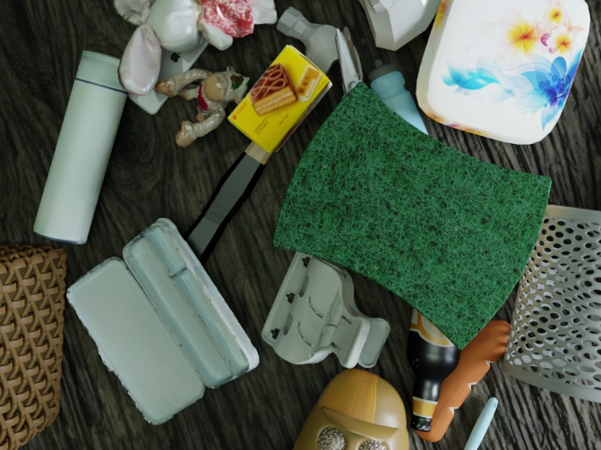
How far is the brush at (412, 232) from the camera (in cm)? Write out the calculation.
Opposite edges: (299, 162), (523, 273)
True span across the view ≈ 26.5 cm
Apparent span = √((523 - 299)² + (273 - 162)²) = 250 px
Focal length ≈ 820 px
Distance from the camera = focal length · true span / apparent span = 820 · 26.5 / 250 = 86.9 cm
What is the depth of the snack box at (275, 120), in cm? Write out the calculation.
Opposite edges: (311, 62), (248, 138)
True span across the view ≈ 11.0 cm
Apparent span = √((311 - 248)² + (138 - 62)²) = 99 px
Distance from the camera = focal length · true span / apparent span = 820 · 11.0 / 99 = 91.1 cm
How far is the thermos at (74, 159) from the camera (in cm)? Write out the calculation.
Opposite edges: (110, 55), (57, 241)
True span across the view ≈ 23.4 cm
Apparent span = √((110 - 57)² + (241 - 55)²) = 193 px
Distance from the camera = focal length · true span / apparent span = 820 · 23.4 / 193 = 99.4 cm
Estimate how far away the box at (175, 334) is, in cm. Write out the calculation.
Opposite edges: (109, 258), (200, 399)
True span across the view ≈ 20.1 cm
Apparent span = √((200 - 109)² + (399 - 258)²) = 168 px
Distance from the camera = focal length · true span / apparent span = 820 · 20.1 / 168 = 98.1 cm
